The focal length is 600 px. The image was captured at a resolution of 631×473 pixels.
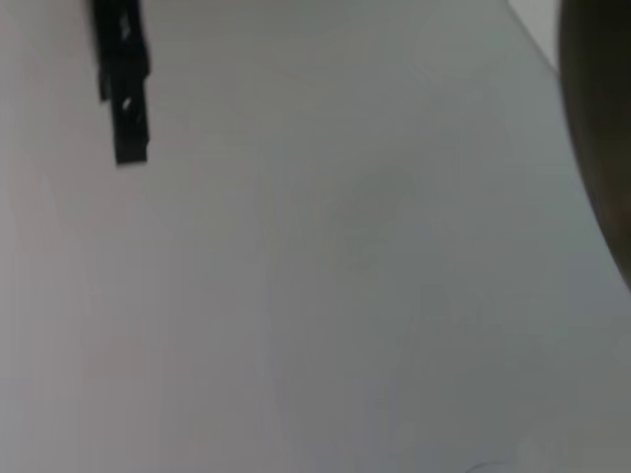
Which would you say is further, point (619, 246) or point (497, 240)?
point (497, 240)

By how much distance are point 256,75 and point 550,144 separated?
25.0cm

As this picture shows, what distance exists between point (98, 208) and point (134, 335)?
10.6 cm

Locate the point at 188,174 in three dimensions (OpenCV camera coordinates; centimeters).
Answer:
(-9.7, -5.2, 48.7)

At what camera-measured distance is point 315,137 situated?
49.7 centimetres

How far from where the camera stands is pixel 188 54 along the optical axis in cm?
51.2

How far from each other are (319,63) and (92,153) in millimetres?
203

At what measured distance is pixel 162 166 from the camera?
48.8cm

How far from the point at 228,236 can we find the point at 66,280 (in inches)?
4.99

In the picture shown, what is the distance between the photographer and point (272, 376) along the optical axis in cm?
44.9

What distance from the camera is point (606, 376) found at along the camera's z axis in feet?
1.48

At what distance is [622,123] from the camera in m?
0.26

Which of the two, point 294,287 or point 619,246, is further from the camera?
point 294,287

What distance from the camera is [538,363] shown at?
0.45 metres

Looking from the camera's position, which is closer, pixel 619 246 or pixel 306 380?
pixel 619 246

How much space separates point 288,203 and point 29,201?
204 millimetres

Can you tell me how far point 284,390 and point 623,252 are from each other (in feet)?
0.84

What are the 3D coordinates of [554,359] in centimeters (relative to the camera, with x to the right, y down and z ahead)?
(18.4, 9.0, 45.5)

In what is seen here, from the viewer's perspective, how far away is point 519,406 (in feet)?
1.47

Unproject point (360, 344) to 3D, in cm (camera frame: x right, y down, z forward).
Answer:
(3.9, 8.0, 45.7)

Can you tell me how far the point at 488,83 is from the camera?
20.09 inches
